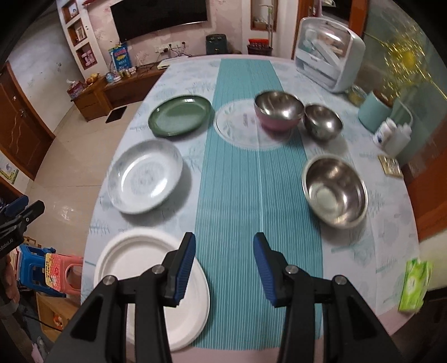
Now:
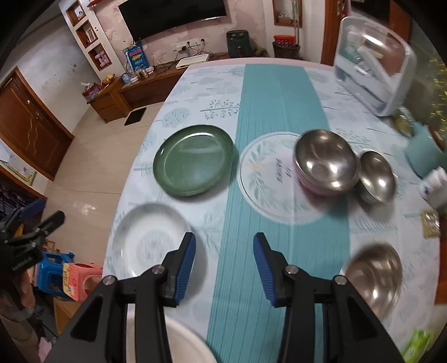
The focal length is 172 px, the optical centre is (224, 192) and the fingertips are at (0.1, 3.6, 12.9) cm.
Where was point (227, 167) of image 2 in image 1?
[206, 118]
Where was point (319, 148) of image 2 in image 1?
[273, 101]
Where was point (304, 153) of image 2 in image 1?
[263, 103]
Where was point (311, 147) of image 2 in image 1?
[268, 100]
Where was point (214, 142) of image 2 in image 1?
[196, 105]
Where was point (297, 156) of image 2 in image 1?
[257, 104]
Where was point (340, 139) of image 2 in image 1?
[288, 94]
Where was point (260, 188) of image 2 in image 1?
[231, 130]
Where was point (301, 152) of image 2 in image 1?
[260, 103]
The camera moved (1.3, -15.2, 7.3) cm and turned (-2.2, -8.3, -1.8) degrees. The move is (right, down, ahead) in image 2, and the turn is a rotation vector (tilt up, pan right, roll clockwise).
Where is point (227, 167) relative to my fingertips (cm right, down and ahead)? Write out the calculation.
Same point in image 1: (206, 118)
Lens distortion: too large to triangulate
Depth ≈ 31.9 cm
Right of the camera ≈ 0.4 cm
Down from the camera ≈ -4.7 cm
From the fingertips = (right, down, depth) - fingertips = (0.4, -4.7, 31.9) - (0.1, 3.6, 12.9) = (0.3, -8.3, 19.0) cm
Between the fingers? no
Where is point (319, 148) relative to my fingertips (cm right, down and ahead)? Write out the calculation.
Same point in image 1: (273, 101)
Lens distortion: too large to triangulate
Depth ≈ 26.8 cm
Right of the camera ≈ 17.0 cm
Down from the camera ≈ -7.8 cm
From the fingertips = (right, down, depth) - fingertips = (17.0, -7.8, 26.8) - (0.1, 3.6, 12.9) = (16.9, -11.4, 13.9) cm
Between the fingers? no
